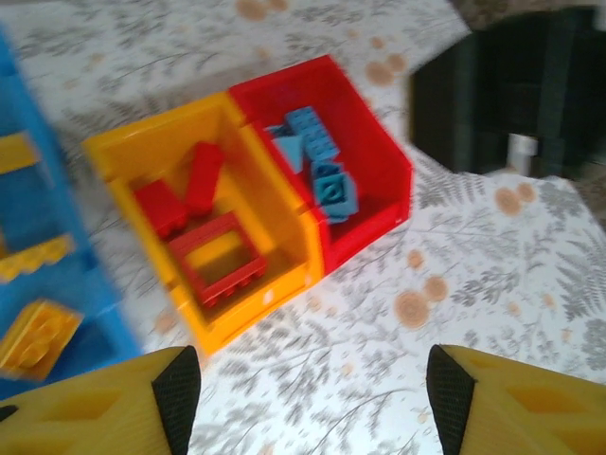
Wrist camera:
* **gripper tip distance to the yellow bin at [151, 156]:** 0.271 m
